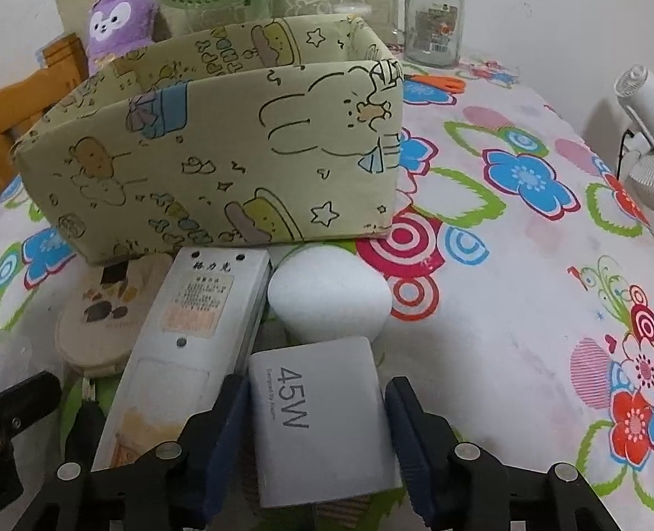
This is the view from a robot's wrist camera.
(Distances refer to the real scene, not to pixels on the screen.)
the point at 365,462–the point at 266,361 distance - 4.8 cm
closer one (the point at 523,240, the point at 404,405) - The point at 404,405
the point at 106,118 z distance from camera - 11.4 cm
